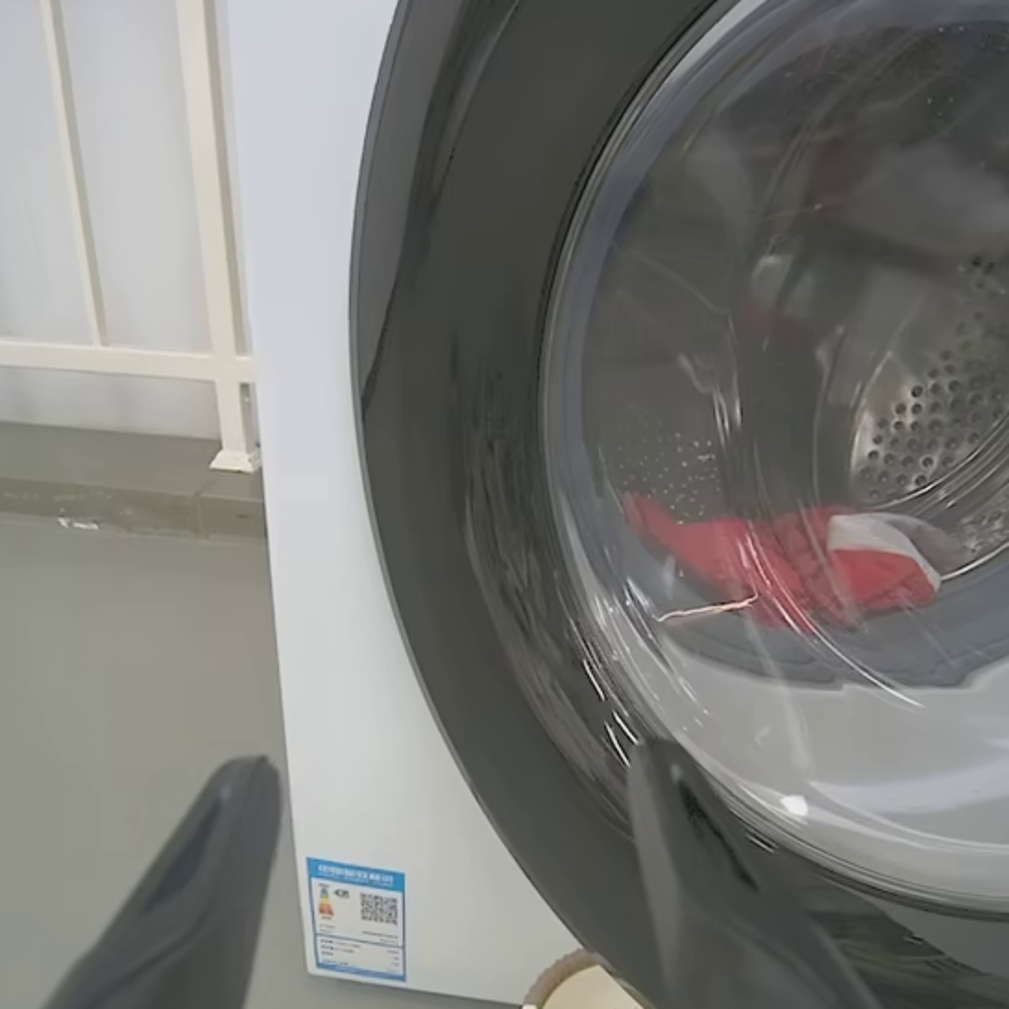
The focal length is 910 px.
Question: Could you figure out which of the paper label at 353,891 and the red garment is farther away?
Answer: the paper label

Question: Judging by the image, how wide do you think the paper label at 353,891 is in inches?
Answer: around 2.4 in

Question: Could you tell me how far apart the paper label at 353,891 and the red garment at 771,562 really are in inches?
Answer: around 12.3 in

